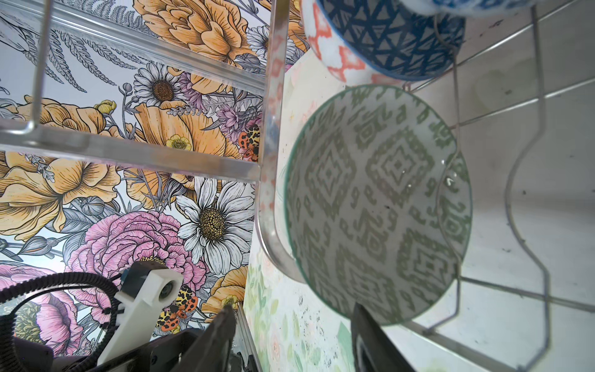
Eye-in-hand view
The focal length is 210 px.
Judging by eye, the blue bowl at pixel (395, 39) is 0.17 meters from the camera.
Looking at the orange-white bowl at pixel (332, 55) and the spot at pixel (109, 349), the one further back is the spot at pixel (109, 349).
Measured from the camera, the closer of the spot at pixel (285, 16) and the spot at pixel (66, 39) is the spot at pixel (285, 16).
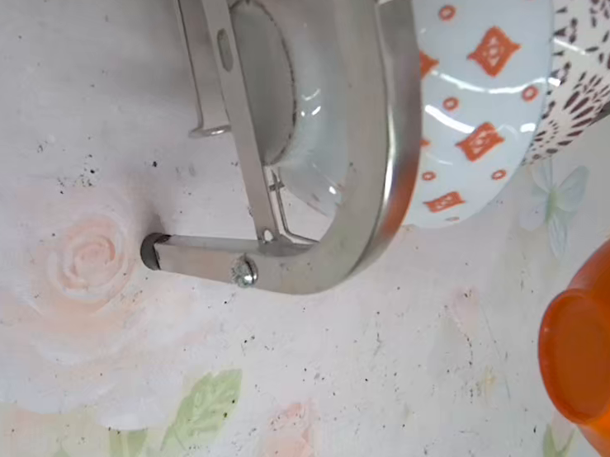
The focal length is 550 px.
Judging by eye, the orange-white bowl at pixel (478, 93) is 0.15 meters from the camera.
Looking at the spot at pixel (397, 411) and the spot at pixel (78, 200), the one further back is the spot at pixel (397, 411).
Measured from the camera, the closer of the spot at pixel (235, 426) and the spot at pixel (11, 153) is the spot at pixel (11, 153).
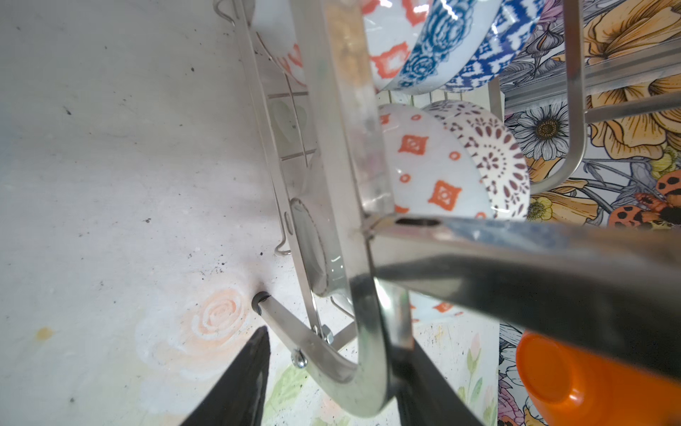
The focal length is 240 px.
Judging by eye, the spot at pixel (220, 170) is 0.18 meters from the camera.
Looking at the spot at pixel (69, 287) and the spot at pixel (222, 305), the one further back is the spot at pixel (222, 305).
Measured from the camera, the closer of the spot at pixel (145, 203) and the spot at pixel (419, 31) is the spot at pixel (419, 31).
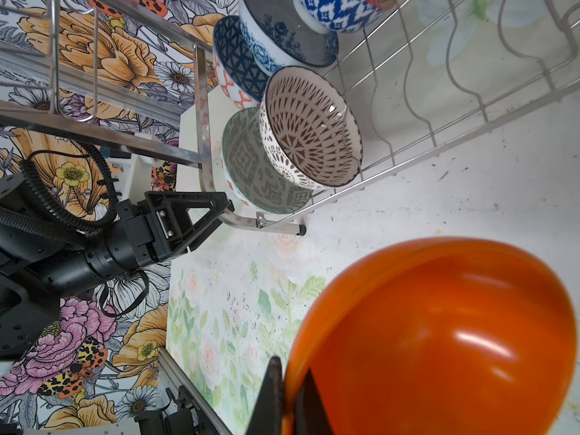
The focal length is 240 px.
Judging by eye, the spot at pixel (231, 249) is 0.51 meters from the camera.
Looking at the spot at pixel (120, 332) and the spot at pixel (34, 233), the one further back is the spot at pixel (120, 332).
Measured from the camera, the closer of the spot at pixel (466, 95) and the spot at pixel (405, 95) is the spot at pixel (466, 95).
